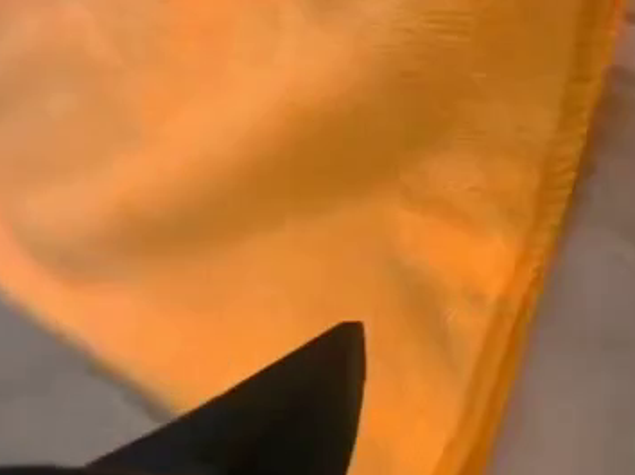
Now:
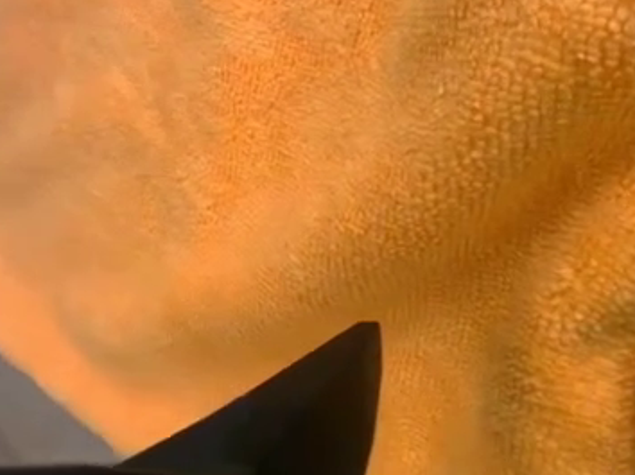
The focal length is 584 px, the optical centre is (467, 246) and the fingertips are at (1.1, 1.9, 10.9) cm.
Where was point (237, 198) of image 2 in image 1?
[178, 108]
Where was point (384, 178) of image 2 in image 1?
[303, 81]
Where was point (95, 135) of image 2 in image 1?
[54, 61]
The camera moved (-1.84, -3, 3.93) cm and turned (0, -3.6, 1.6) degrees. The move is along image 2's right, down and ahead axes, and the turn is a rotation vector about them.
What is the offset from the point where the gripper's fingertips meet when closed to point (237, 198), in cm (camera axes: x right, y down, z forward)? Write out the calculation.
Same point in image 1: (178, 108)
Lens distortion: small
With the camera's turn undone = (178, 108) rotated by (0, 3.6, -1.6) degrees = (219, 119)
Parallax in y = 119 − 198 = -79 px
Pixels from centre = 119 − 246 = -127 px
Depth = (focal length × move down − pixels from centre × move ahead) / parallax = (584 × (-3) − (-127) × 3.93) / (-79) = (-1752 − (-499.11)) / (-79) = -1252.89 / (-79) = 15.9 cm
Right of the camera = (x − centre x) × depth / focal length = (237 − 467) × 15.9 / 584 = -6.3 cm
Down from the camera = (y − centre y) × depth / focal length = (198 − 246) × 15.9 / 584 = -1.3 cm
Offset = (right, down, depth) − fingertips = (-6.3, -1.3, 15.9) − (1.1, 1.9, 10.9) = (-7.4, -3.2, 5.0) cm
Between the fingers? no
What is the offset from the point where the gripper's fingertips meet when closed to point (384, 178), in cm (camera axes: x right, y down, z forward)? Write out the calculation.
Same point in image 1: (303, 81)
Lens distortion: small
With the camera's turn undone = (303, 81) rotated by (0, 3.6, -1.6) degrees = (338, 88)
Parallax in y = 88 − 178 = -90 px
Pixels from centre = 88 − 246 = -158 px
Depth = (focal length × move down − pixels from centre × move ahead) / parallax = (584 × (-3) − (-158) × 3.93) / (-90) = (-1752 − (-620.94)) / (-90) = -1131.06 / (-90) = 12.6 cm
Right of the camera = (x − centre x) × depth / focal length = (384 − 467) × 12.6 / 584 = -1.8 cm
Down from the camera = (y − centre y) × depth / focal length = (178 − 246) × 12.6 / 584 = -1.5 cm
Offset = (right, down, depth) − fingertips = (-1.8, -1.5, 12.6) − (1.1, 1.9, 10.9) = (-2.9, -3.4, 1.7) cm
Between the fingers? no
